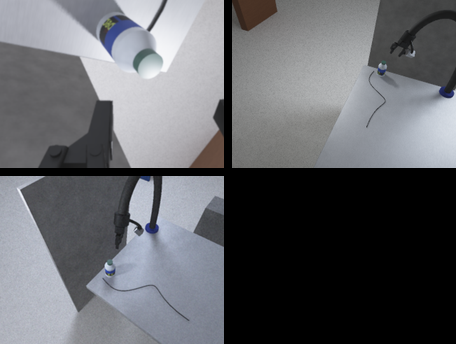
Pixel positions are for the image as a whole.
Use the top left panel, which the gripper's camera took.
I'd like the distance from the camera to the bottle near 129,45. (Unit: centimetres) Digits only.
20.4
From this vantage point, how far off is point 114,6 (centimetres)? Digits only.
26.2
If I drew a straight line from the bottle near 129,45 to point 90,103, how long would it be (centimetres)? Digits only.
43.2
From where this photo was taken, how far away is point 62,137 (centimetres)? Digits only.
45.9
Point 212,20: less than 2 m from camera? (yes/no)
yes
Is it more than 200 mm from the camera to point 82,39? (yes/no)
yes
